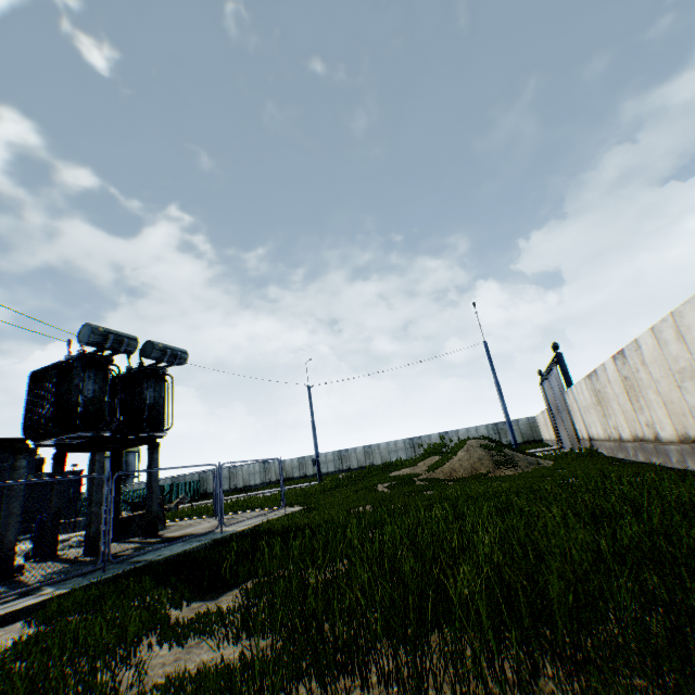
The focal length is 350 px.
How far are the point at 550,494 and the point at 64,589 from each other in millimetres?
10334

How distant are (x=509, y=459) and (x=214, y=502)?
1410 centimetres

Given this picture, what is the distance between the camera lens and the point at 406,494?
1285 centimetres

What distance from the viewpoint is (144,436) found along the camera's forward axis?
14.1 m

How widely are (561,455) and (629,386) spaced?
943cm

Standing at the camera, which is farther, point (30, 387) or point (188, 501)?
point (188, 501)

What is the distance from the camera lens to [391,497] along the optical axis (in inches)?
487

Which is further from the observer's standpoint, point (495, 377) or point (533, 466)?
point (495, 377)

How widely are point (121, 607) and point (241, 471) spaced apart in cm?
4381

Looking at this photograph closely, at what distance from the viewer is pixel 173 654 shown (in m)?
3.85

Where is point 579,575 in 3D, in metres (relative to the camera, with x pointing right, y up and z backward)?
(2.22, -2.18, -3.33)

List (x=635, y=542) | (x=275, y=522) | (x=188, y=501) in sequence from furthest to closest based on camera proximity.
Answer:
(x=188, y=501), (x=275, y=522), (x=635, y=542)

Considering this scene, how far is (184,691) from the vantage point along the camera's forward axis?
10.1ft

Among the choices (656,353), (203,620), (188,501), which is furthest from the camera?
(188,501)

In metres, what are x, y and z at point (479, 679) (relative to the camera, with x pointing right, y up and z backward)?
(0.99, -2.49, -2.61)

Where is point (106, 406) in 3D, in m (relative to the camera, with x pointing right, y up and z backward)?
(-8.80, -2.16, -12.71)

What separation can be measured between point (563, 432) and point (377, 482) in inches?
757

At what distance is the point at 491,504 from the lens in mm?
7418

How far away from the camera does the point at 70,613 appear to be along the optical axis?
5.51m

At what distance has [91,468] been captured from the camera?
38.9 ft

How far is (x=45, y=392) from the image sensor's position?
1191cm

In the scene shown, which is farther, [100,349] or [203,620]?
[100,349]

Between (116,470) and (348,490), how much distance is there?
9949 millimetres
